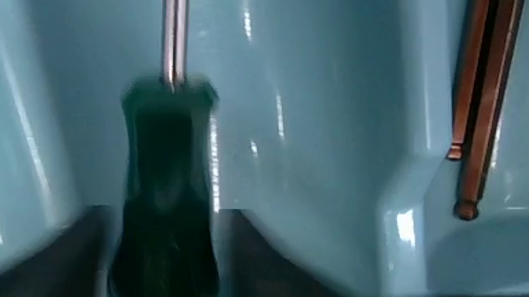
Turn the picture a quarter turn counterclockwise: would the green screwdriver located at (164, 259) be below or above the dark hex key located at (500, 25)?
below
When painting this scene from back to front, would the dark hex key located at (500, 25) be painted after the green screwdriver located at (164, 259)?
no
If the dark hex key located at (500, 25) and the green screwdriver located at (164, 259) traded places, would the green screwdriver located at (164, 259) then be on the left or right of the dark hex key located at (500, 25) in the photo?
right
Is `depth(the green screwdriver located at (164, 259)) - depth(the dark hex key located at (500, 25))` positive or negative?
negative
